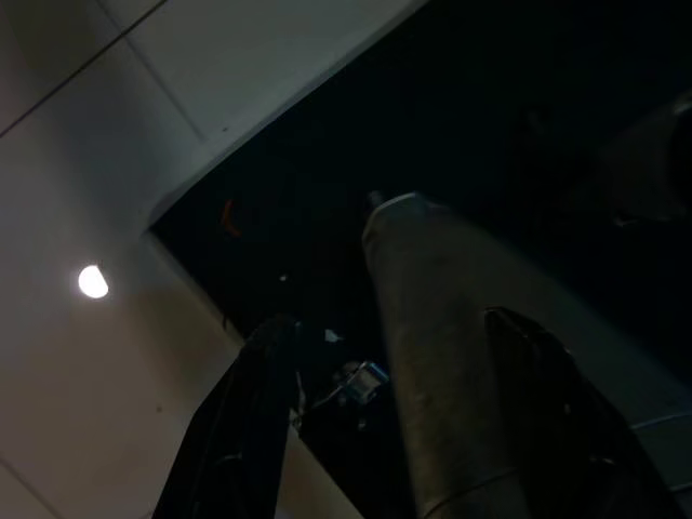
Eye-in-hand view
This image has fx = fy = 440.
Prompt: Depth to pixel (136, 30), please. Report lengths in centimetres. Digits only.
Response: 57.1

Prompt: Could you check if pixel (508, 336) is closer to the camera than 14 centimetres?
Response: yep

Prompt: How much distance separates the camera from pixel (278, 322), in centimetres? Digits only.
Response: 10.3

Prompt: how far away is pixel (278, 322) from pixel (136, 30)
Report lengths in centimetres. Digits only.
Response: 62.6

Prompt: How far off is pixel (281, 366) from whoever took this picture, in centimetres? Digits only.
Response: 9.3

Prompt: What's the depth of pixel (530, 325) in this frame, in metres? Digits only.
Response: 0.097

